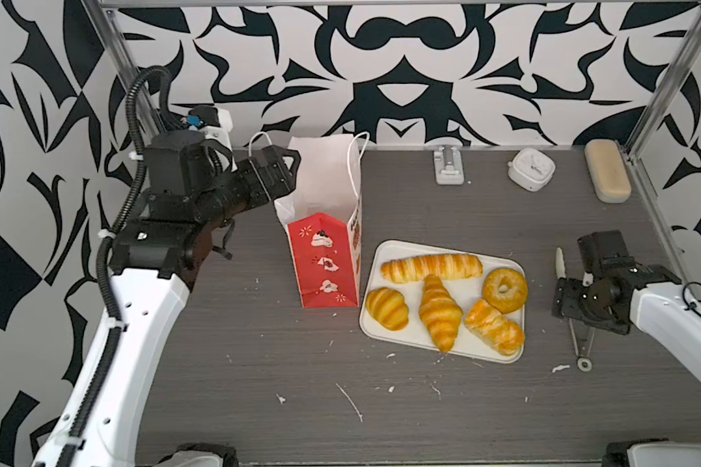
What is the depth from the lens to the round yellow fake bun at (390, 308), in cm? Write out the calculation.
Opposite edges: (372, 291), (407, 325)
Physical span ≈ 9.0 cm
Span in the image = √((407 - 372)² + (325 - 291)²) = 49 px
Focal length ≈ 490 px
Distance = focal length × physical span / span in the image = 490 × 9.0 / 49 = 90.0 cm
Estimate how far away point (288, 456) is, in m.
0.793
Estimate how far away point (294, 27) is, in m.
1.022
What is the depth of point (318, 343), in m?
0.918
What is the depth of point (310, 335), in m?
0.923
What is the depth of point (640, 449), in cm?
64.3
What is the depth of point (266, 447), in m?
0.806
